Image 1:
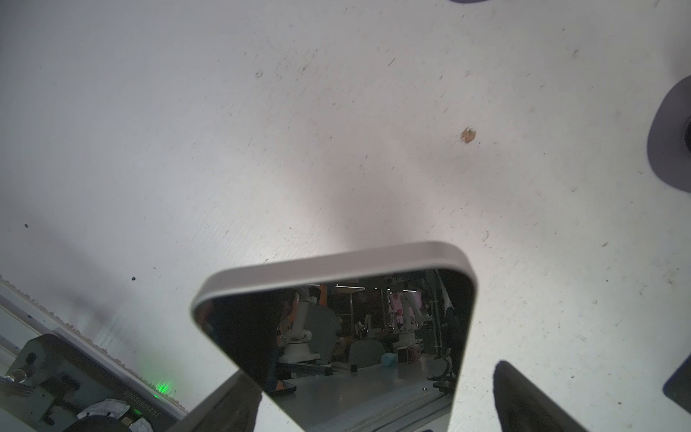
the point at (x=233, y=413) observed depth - 0.073 metres
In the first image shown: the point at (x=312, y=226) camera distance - 0.200 metres
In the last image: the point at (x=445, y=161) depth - 0.197 metres
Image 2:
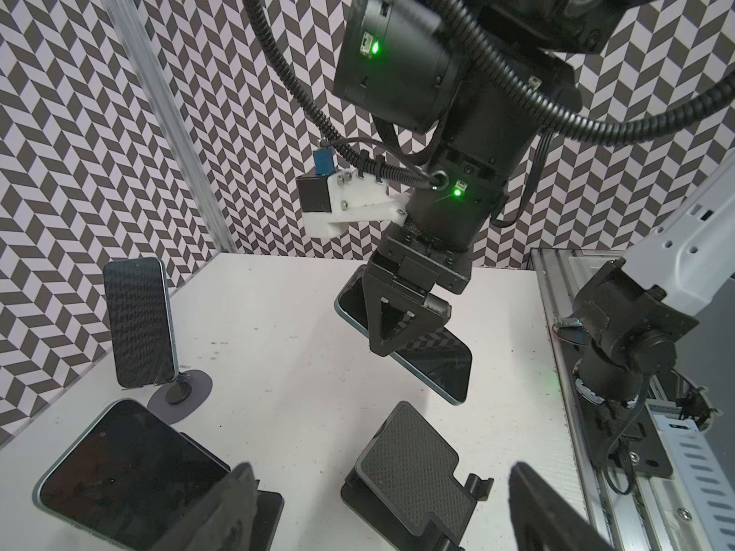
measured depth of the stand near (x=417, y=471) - 0.231 metres
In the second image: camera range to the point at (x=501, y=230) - 0.624 metres
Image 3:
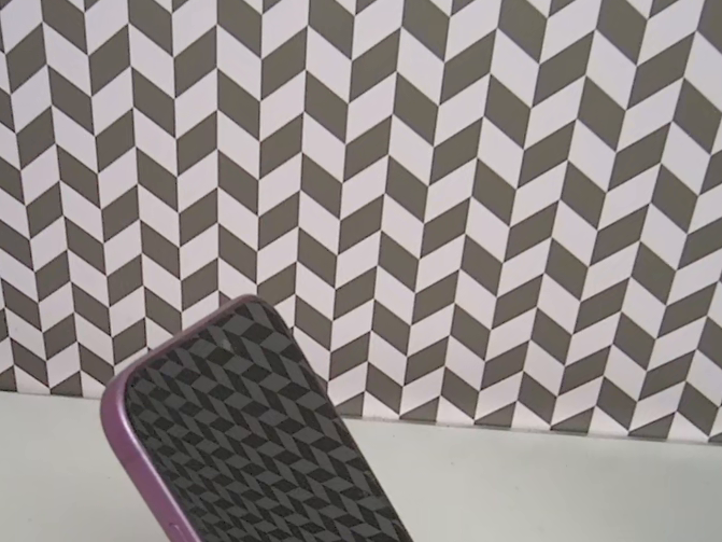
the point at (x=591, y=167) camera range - 0.461 metres
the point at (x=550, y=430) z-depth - 0.509 metres
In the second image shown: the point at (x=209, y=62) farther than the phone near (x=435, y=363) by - 0.311 metres
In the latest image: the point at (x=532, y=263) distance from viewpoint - 0.475 metres
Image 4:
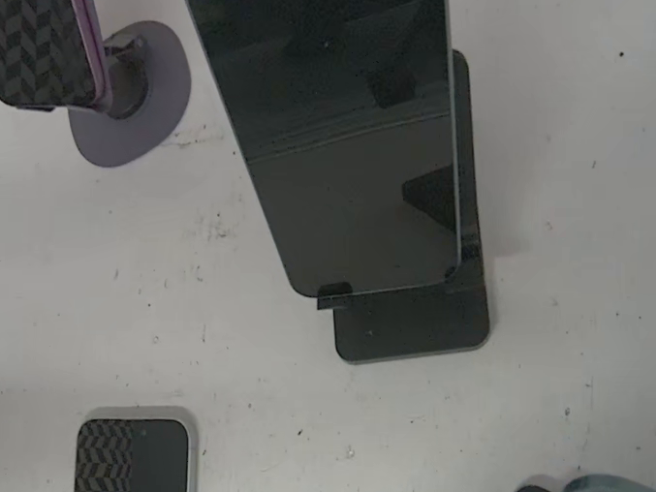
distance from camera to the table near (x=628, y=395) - 0.290 metres
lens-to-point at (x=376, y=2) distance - 0.203 metres
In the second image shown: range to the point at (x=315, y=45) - 0.536 metres
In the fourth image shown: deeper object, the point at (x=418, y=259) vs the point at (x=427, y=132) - the point at (x=418, y=259)
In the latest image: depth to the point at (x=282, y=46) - 0.211 metres
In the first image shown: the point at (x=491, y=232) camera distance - 0.204 metres
